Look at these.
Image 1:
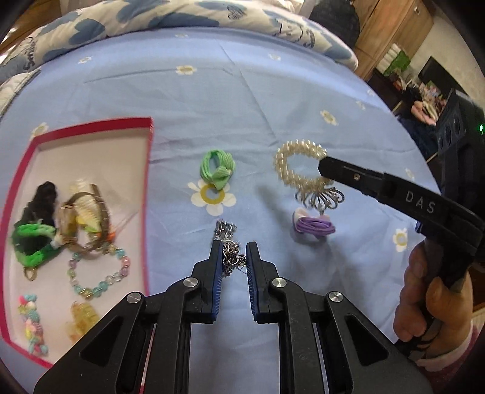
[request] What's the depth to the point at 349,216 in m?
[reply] 0.228
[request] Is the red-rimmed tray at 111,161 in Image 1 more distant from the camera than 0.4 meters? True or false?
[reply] false
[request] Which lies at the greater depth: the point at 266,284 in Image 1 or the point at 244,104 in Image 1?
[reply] point at 244,104 in Image 1
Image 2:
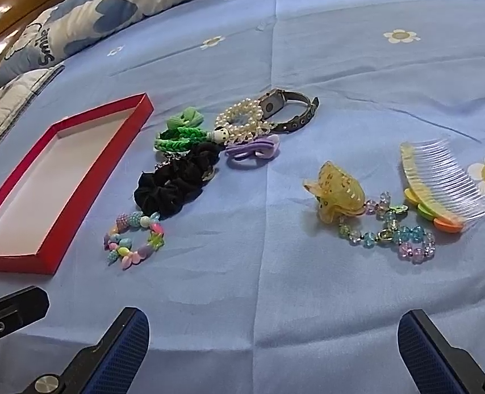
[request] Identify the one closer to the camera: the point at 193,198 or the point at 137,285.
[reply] point at 137,285
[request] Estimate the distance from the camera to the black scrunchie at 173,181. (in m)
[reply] 0.306
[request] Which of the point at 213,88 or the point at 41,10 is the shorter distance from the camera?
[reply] point at 213,88
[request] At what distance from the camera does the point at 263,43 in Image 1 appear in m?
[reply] 0.534
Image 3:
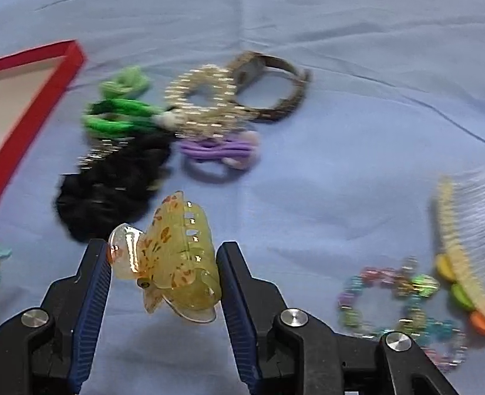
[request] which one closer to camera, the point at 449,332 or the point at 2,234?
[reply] point at 449,332
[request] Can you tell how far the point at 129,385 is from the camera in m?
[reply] 0.150
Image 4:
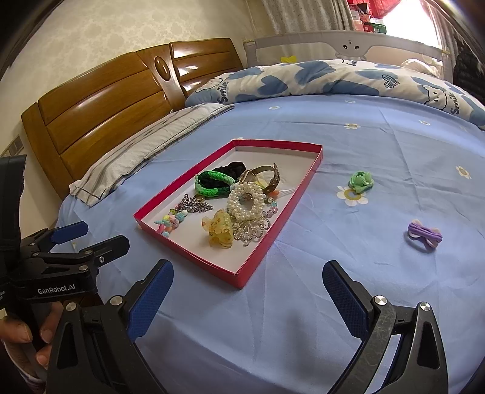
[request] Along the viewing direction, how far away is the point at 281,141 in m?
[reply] 0.361
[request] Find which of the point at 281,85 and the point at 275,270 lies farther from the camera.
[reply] point at 281,85
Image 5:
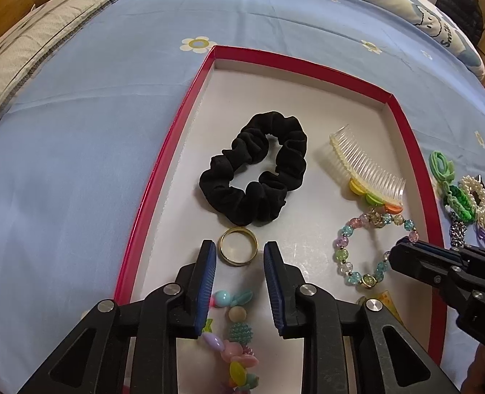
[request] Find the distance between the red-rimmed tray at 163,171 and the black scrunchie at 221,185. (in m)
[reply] 0.036
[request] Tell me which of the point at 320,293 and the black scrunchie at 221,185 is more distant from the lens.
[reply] black scrunchie at 221,185
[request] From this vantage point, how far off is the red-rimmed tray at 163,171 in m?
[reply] 0.129
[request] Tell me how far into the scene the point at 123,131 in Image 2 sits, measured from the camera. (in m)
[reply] 0.408
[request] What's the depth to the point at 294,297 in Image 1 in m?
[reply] 0.065
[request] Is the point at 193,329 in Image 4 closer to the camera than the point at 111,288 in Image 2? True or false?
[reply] true
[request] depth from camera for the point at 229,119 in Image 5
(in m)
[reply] 0.175
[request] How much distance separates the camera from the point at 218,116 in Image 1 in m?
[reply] 0.260
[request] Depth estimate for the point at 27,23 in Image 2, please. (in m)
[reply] 1.143
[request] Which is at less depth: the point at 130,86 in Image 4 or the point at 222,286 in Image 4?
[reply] point at 222,286 in Image 4
